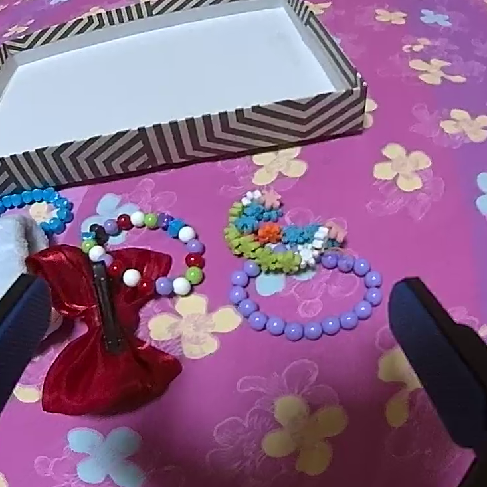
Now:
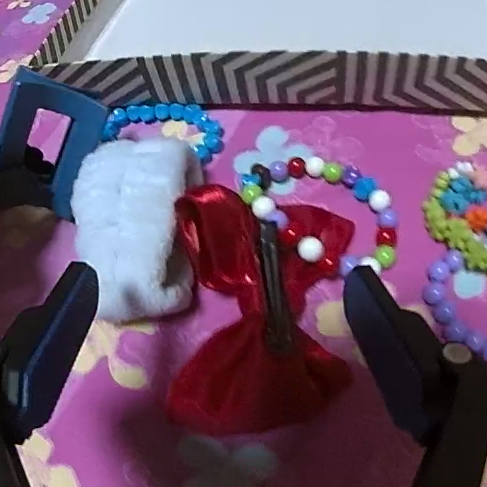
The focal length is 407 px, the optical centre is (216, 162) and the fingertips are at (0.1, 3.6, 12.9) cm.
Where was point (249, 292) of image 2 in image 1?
[91, 314]
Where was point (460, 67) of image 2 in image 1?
[240, 117]
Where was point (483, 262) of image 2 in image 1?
[272, 264]
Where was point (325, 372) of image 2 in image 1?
[151, 362]
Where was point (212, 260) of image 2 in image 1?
[62, 297]
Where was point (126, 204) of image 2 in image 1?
out of view
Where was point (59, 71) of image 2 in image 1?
out of view
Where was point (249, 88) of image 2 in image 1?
[84, 168]
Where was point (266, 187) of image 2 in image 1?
[102, 240]
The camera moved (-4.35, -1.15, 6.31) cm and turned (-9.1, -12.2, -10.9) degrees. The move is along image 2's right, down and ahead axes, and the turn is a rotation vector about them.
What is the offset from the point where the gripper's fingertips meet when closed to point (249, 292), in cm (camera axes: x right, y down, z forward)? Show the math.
Match in image 1: (91, 314)
Lens distortion: too large to triangulate
Estimated depth ≈ 14.4 cm
Right of the camera ≈ 1.2 cm
Down from the camera ≈ 4.8 cm
Offset = (right, down, depth) − fingertips = (1.2, 4.8, 14.4) − (0.1, 3.6, 12.9) = (1.1, 1.2, 1.5) cm
Between the fingers? maybe
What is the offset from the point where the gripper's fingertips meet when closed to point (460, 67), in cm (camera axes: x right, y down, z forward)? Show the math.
Match in image 1: (240, 117)
Lens distortion: too large to triangulate
Estimated depth ≈ 16.7 cm
Right of the camera ≈ 11.8 cm
Down from the camera ≈ -4.6 cm
Offset = (right, down, depth) − fingertips = (11.8, -4.6, 16.7) − (0.1, 3.6, 12.9) = (11.7, -8.2, 3.8) cm
Between the fingers? no
